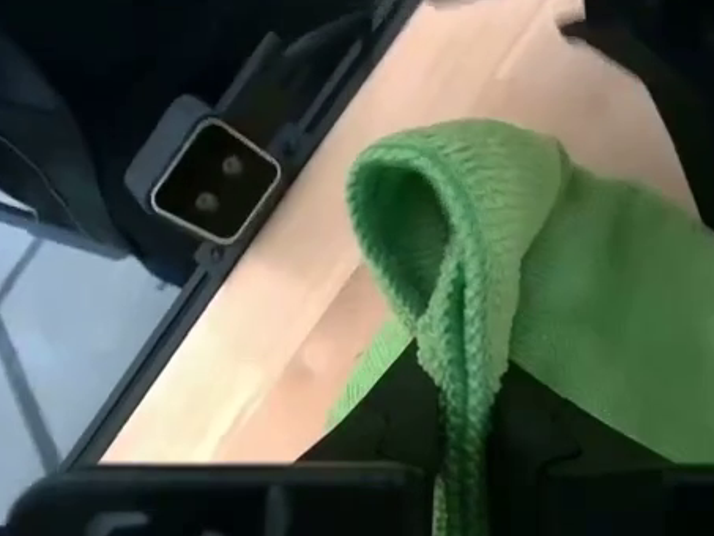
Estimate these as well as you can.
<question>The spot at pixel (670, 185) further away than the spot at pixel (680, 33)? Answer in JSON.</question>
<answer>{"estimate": true}</answer>
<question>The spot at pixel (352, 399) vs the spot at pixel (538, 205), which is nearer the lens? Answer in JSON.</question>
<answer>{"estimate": "spot at pixel (538, 205)"}</answer>
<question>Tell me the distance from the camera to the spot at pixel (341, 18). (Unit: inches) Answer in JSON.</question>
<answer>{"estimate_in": 9.3}</answer>
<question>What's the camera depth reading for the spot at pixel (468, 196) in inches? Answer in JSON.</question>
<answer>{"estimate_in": 3.5}</answer>
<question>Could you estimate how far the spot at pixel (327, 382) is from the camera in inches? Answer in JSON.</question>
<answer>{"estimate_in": 7.9}</answer>
